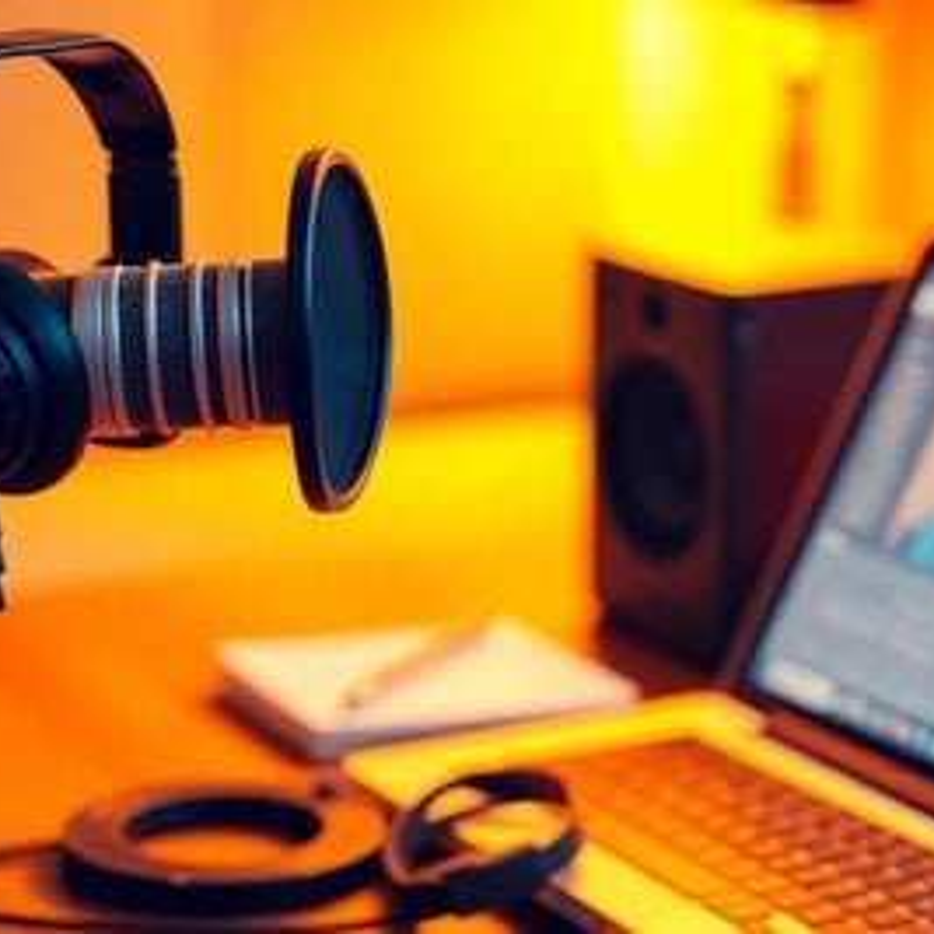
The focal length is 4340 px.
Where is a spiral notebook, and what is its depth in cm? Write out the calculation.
Pixel: (414, 697)
Endpoints: (229, 690), (627, 680)
Apparent size = sqrt((627 - 229)**2 + (690 - 680)**2) = 398 px
Physical size ~ 20.4 cm
Depth = focal length * physical size / apparent size = 4340 * 20.4 / 398 = 222.5 cm
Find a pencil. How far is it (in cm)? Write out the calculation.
Pixel: (411, 662)
Endpoints: (344, 704), (487, 624)
Apparent size = sqrt((487 - 344)**2 + (704 - 624)**2) = 164 px
Physical size ~ 8.5 cm
Depth = focal length * physical size / apparent size = 4340 * 8.5 / 164 = 224.9 cm
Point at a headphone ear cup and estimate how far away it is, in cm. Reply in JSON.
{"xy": [1, 372], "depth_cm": 161.2}
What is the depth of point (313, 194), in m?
1.629
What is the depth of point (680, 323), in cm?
230.0
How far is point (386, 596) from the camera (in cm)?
244.3
